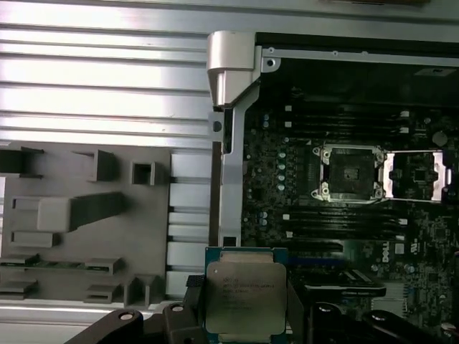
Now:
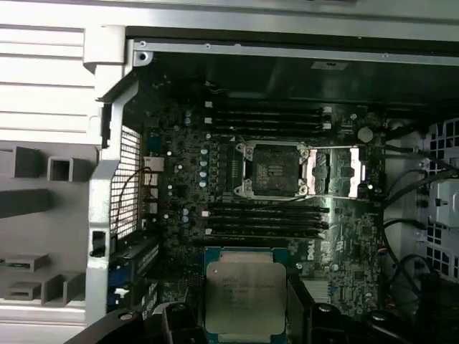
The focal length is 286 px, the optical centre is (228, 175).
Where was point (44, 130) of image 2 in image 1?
[117, 133]
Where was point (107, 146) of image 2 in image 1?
[228, 151]
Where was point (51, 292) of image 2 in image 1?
[132, 295]
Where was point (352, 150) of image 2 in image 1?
[436, 154]
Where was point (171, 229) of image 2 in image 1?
[248, 232]
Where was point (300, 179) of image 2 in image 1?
[375, 182]
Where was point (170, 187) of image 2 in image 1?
[250, 190]
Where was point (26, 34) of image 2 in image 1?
[99, 38]
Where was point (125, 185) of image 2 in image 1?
hidden
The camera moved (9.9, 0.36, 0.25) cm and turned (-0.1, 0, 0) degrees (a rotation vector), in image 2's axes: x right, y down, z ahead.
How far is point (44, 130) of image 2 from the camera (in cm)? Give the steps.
Match in image 1: (117, 133)
Lens distortion: small
With the camera's turn undone = (117, 133) rotated by (0.1, 0, 0) degrees = (117, 132)
Parallax in x = 117 - 44 = 73 px
Pixels from centre = 117 - 228 = -111 px
Depth = (focal length × move right - pixels from centre × move ahead) / parallax = (286 × 9.9 - (-111) × 0.25) / 73 = (2831.4 - (-27.75)) / 73 = 2859.15 / 73 = 39.2 cm
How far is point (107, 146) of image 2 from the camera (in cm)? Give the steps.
Match in image 1: (228, 151)
Lens distortion: small
With the camera's turn undone = (228, 151) rotated by (0.1, 0, 0) degrees = (228, 150)
Parallax in x = 228 - 107 = 121 px
Pixels from centre = 228 - 228 = 0 px
Depth = (focal length × move right - pixels from centre × move ahead) / parallax = (286 × 9.9 - 0 × 0.25) / 121 = (2831.4 - 0) / 121 = 2831.4 / 121 = 23.4 cm
